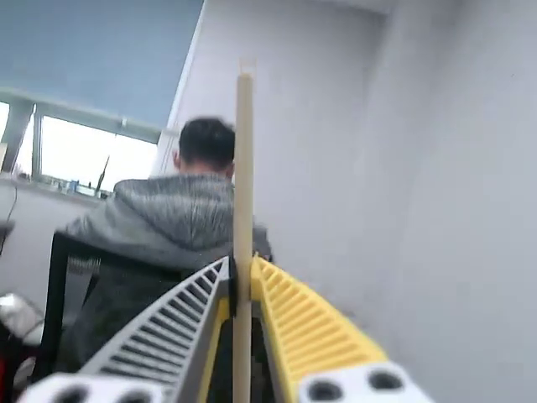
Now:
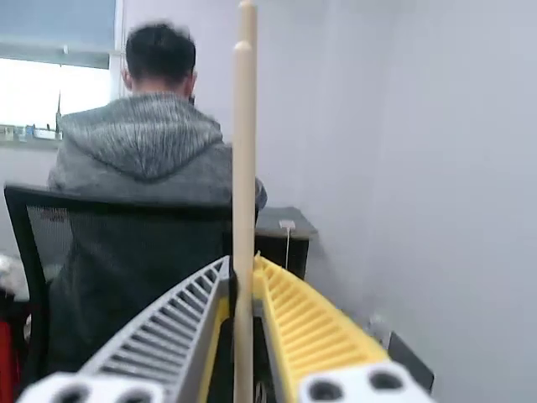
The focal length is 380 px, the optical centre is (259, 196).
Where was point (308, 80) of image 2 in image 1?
[337, 181]
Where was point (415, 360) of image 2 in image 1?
out of view
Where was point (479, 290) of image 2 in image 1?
out of view
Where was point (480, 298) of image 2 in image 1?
out of view
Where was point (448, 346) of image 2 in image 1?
out of view
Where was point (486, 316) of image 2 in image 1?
out of view
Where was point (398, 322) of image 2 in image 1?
out of view
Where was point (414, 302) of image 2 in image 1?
out of view
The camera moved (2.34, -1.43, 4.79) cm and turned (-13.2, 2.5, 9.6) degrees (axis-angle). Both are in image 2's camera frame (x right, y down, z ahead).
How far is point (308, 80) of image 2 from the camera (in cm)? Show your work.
Same point in image 1: (337, 181)
Lens distortion: small
Without the rotation = (337, 181) rotated by (13.2, -2.5, -9.6) degrees = (311, 80)
Shift in x = 311 − 308 = 3 px, too small to triangulate
Depth ≈ 177.5 cm
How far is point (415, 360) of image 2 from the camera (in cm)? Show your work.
Same point in image 1: out of view, so can't triangulate
Depth ≈ 124.4 cm
